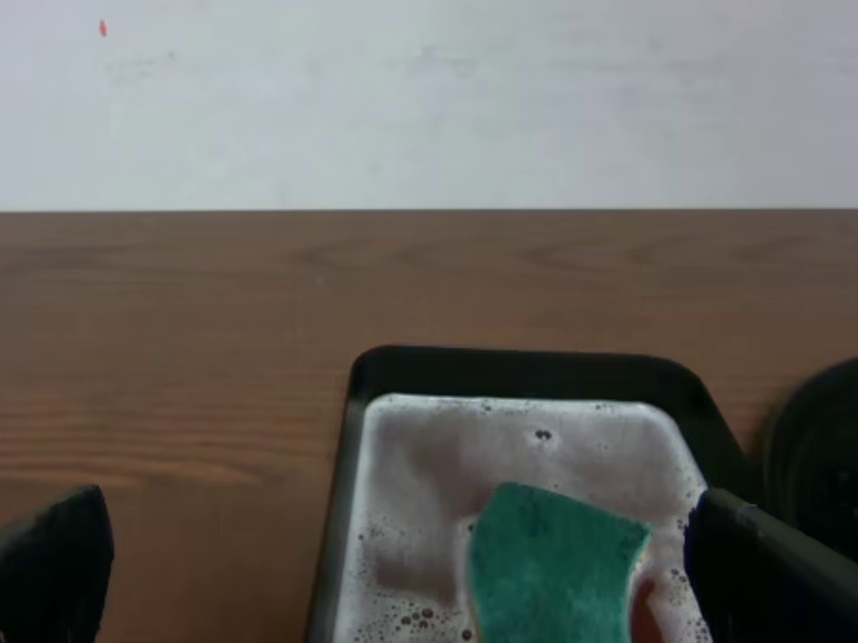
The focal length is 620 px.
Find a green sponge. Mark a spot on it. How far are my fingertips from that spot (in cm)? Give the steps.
Where the fingertips would meet: pixel (395, 521), depth ≈ 9.5 cm
Green sponge: pixel (554, 550), depth ≈ 24.4 cm
Forward = object depth - fingertip depth = 24.4 - 9.5 = 14.9 cm
Right of the fingertips ≈ 6.2 cm
Down from the fingertips ≈ 6.5 cm
Straight-line distance = sqrt(forward^2 + right^2 + down^2) = sqrt(14.9^2 + 6.2^2 + 6.5^2) = 17.4 cm
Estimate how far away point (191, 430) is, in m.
0.34
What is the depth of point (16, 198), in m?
0.59
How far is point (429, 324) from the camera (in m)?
0.44
